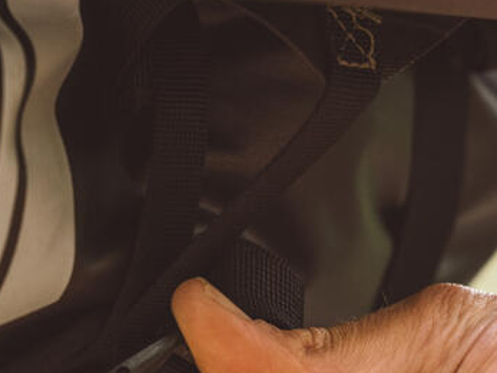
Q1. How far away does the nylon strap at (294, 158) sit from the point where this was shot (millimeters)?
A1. 452 mm

